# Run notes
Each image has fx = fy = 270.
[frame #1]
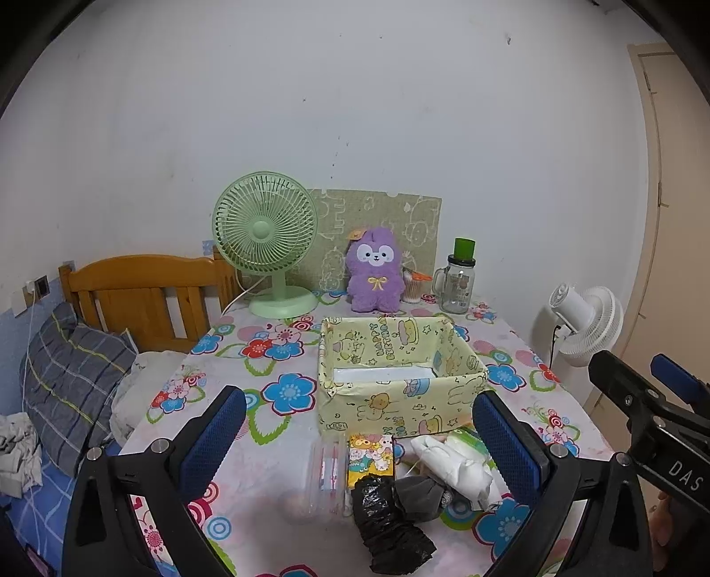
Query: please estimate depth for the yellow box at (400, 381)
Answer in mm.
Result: It's 272 millimeters away.
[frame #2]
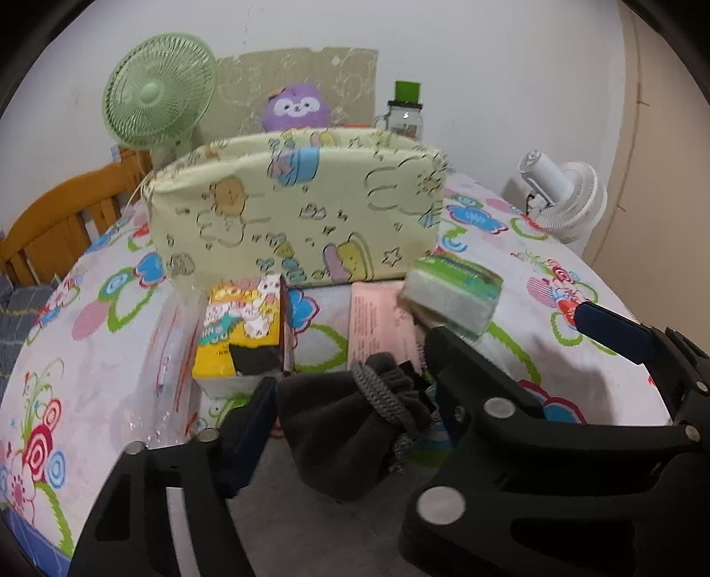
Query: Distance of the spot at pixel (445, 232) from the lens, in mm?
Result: Approximately 273 millimeters.
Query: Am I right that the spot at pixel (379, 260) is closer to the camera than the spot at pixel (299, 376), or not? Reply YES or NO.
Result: NO
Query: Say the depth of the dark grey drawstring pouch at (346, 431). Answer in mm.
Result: 85 millimeters from the camera.
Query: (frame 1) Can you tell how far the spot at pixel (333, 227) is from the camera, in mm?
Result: That's 710 millimeters.
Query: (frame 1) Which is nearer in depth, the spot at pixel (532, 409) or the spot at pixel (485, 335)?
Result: The spot at pixel (532, 409), it seems.
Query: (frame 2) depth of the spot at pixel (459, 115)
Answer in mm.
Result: I'd estimate 549 millimeters.
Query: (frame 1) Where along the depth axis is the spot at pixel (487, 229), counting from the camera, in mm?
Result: 723 millimeters or so.
